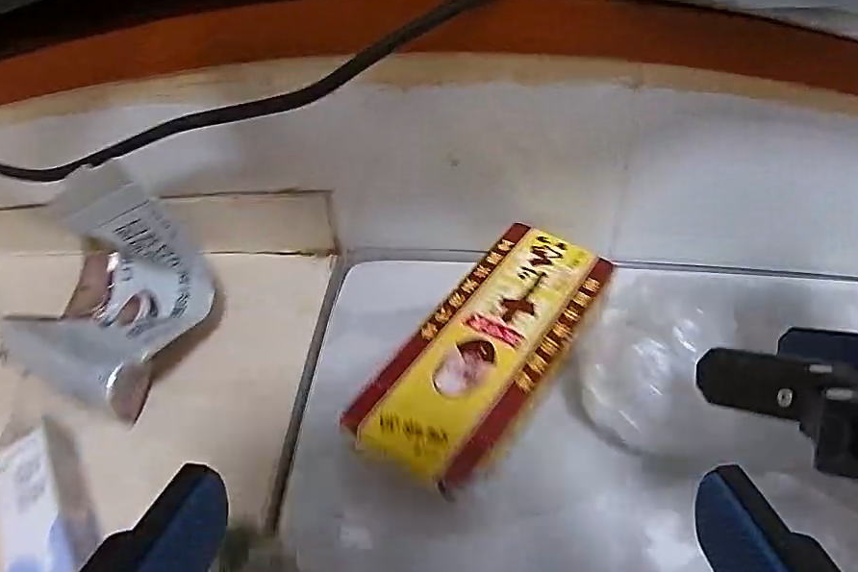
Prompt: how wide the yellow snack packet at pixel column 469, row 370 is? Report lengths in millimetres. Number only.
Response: 56

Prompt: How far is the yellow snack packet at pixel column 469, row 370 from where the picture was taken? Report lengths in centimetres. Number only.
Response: 23.6

